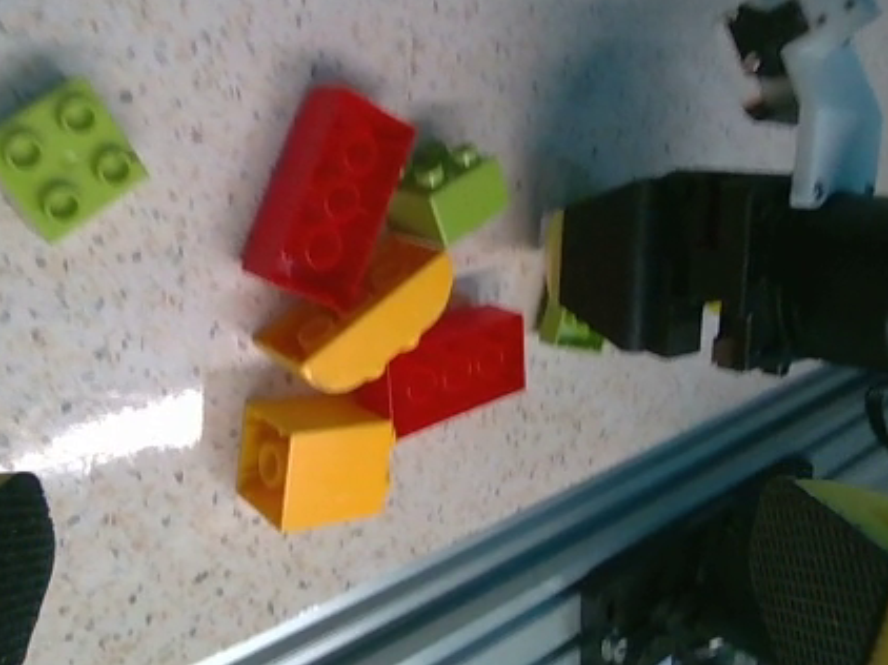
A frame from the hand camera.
Operator: Which way, right or left in the image, would the green lego at <453, 188> be shoved if the larger light green plastic brick at <59, 156> were pushed straight into it?
Robot: Right.
Operator: A bar sliding in from the left side of the image would reach which one last, the larger light green plastic brick at <59, 156> or the green lego at <453, 188>?
Robot: The green lego.
